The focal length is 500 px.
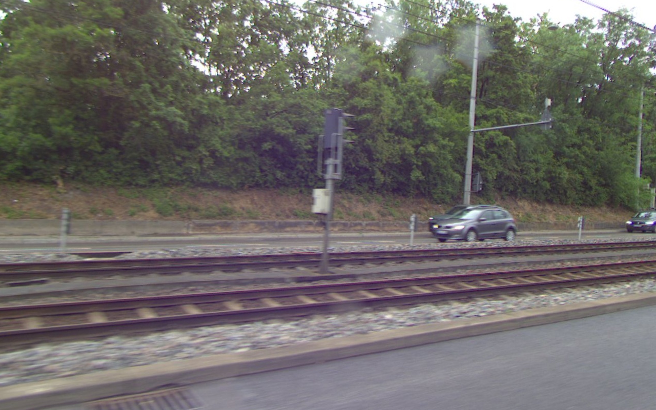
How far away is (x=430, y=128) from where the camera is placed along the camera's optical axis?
29.1 m

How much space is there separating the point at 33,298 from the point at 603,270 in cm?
1297

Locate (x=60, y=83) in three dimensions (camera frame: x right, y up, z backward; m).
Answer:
(-10.49, 4.59, -19.39)

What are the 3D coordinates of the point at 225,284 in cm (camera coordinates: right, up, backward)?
(-183, -136, -894)

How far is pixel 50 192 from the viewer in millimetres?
19715

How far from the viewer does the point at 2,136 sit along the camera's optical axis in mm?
18877

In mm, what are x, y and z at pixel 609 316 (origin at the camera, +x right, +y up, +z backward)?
(4033, -1540, -7397)

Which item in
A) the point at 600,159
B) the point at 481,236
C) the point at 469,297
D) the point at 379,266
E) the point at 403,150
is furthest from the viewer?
the point at 600,159

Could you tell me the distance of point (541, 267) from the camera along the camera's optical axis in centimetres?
1258

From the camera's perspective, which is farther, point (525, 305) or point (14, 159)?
point (14, 159)

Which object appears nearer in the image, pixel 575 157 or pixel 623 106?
pixel 575 157

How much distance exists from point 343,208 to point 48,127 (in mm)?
13912

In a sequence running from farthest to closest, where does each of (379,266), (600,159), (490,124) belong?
(600,159) → (490,124) → (379,266)

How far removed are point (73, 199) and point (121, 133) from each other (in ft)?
12.3

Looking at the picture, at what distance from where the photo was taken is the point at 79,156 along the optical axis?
21.1 metres

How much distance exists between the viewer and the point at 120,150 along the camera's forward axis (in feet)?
73.6

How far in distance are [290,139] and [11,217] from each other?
1181cm

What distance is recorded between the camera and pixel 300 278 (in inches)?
388

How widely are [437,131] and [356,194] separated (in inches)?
313

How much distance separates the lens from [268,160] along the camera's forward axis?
2462 cm

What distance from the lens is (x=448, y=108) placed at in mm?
32482

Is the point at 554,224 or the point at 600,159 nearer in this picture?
the point at 554,224

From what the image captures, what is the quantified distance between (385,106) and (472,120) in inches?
375
